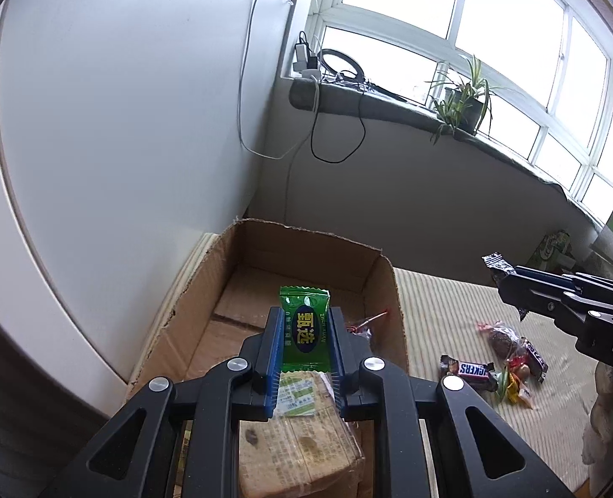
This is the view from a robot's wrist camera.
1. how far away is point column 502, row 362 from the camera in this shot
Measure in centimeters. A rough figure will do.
25 cm
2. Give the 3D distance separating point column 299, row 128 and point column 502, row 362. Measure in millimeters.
636 mm
